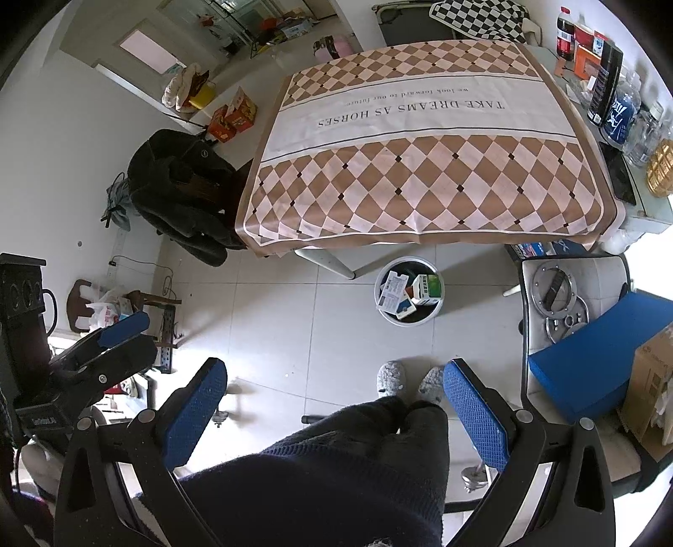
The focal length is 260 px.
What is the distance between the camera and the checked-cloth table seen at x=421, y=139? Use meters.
0.481 meters
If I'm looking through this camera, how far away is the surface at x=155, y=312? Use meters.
2.073 meters
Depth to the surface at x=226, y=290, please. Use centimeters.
170.2 centimeters
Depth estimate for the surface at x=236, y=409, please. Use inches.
57.6 inches
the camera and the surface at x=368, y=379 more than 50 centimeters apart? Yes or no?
yes
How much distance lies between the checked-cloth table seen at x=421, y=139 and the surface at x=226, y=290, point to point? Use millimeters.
1574 millimeters
